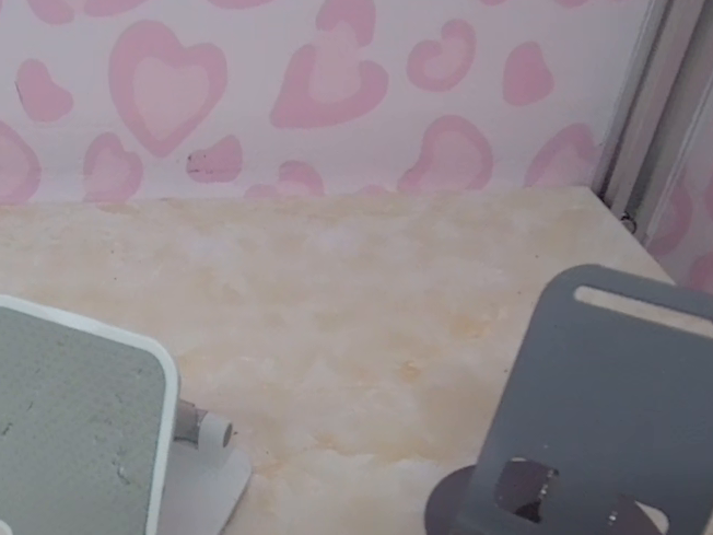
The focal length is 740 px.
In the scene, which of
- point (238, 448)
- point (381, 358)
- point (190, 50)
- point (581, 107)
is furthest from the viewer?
point (581, 107)

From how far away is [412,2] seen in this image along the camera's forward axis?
0.487 meters

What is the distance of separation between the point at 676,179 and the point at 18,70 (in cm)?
41.1

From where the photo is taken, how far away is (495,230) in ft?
1.545

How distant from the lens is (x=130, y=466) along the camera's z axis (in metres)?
0.185

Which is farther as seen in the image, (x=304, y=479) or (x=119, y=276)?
(x=119, y=276)

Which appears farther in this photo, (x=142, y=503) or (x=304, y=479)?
(x=304, y=479)

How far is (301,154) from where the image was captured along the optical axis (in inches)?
20.24

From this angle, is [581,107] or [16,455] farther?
[581,107]

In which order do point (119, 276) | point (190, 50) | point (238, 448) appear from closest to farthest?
1. point (238, 448)
2. point (119, 276)
3. point (190, 50)

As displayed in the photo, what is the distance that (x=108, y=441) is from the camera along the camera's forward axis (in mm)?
186

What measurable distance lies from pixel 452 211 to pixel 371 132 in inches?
3.01

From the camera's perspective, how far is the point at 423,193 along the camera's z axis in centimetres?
50.3

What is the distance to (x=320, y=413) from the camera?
0.320m

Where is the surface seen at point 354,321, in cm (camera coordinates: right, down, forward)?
(-0.3, 2.7, 38.1)

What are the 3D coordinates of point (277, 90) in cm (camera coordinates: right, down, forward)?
(-5.5, -10.1, 49.2)

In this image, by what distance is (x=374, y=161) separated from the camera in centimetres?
52.8

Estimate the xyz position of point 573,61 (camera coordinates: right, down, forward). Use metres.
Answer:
(0.120, -0.109, 0.527)

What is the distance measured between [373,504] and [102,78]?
1.026 feet

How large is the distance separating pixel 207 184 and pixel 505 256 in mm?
195

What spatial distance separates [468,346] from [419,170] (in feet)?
0.618

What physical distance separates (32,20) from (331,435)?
30.3 cm

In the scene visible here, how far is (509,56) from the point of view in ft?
1.695
